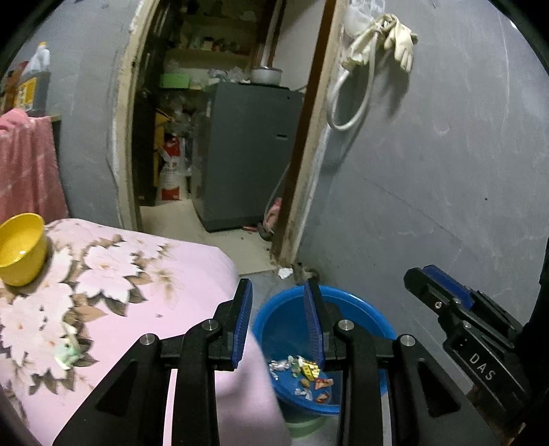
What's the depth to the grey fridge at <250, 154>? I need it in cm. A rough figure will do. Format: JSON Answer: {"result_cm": 104}
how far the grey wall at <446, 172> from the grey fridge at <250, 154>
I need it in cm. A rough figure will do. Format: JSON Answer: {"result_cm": 89}
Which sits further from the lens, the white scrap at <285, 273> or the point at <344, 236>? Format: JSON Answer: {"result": "white scrap at <285, 273>"}
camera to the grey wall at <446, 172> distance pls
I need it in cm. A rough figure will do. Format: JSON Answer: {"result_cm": 43}
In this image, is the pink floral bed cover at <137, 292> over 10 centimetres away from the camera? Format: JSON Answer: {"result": true}
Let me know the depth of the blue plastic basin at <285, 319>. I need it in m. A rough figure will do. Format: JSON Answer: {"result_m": 0.41}
